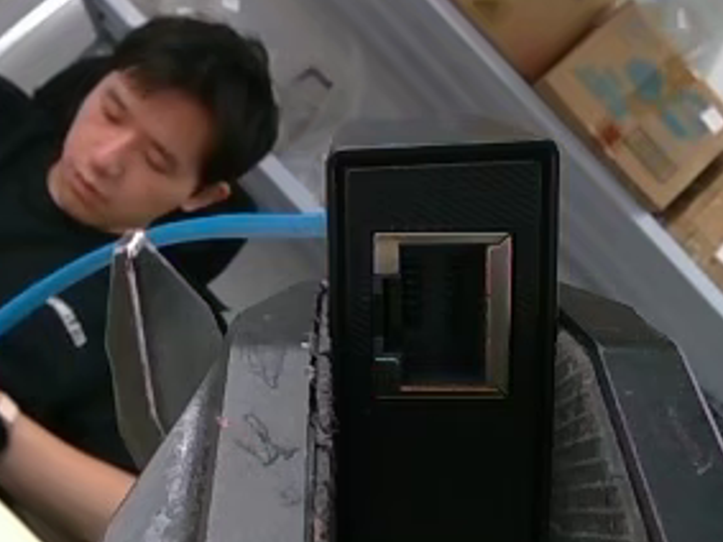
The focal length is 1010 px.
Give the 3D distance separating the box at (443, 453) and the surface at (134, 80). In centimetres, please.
101.0
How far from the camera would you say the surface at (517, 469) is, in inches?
3.5
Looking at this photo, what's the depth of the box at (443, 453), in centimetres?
8.8
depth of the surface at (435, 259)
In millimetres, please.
87
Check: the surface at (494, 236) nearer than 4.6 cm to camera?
No.
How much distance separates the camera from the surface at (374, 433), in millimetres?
88
